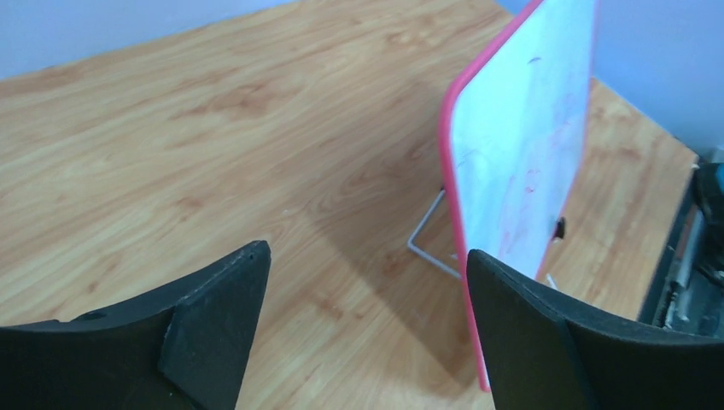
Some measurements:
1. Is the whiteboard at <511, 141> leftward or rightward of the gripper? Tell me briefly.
Measured against the claw, the whiteboard at <511, 141> lies right.
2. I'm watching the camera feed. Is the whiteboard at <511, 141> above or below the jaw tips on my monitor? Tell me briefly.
In the shot, the whiteboard at <511, 141> is above the jaw tips.
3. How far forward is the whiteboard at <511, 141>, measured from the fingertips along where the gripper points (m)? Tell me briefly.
The approach-axis offset between the TCP and the whiteboard at <511, 141> is 0.123 m.
